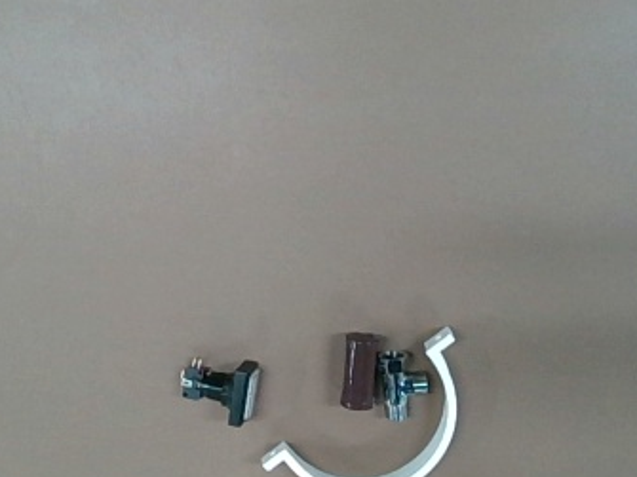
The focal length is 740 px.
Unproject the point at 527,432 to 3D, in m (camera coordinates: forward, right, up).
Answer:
(0.648, 0.181, -0.170)

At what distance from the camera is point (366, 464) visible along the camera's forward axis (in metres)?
0.653

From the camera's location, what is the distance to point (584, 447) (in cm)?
65.0

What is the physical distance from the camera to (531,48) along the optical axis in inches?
23.71

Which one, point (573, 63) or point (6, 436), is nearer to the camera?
point (573, 63)

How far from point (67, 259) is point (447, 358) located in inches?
13.38

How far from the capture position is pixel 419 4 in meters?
0.598

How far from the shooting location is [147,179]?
618 mm

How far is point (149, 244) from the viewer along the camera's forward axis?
62.6 cm

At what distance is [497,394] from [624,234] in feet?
0.558

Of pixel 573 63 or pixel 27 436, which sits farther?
pixel 27 436

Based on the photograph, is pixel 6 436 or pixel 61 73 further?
pixel 6 436

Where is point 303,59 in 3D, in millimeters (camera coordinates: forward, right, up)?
(604, -13, 144)

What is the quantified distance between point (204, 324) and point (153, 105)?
191 mm

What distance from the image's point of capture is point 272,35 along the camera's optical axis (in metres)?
0.601

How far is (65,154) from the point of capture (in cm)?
61.6

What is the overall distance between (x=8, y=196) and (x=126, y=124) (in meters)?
0.122

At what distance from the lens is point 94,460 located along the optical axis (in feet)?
2.148

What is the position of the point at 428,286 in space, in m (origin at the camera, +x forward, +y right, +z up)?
(0.630, 0.092, -0.041)

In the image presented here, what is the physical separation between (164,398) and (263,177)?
0.215m

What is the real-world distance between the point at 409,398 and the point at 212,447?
0.596 feet
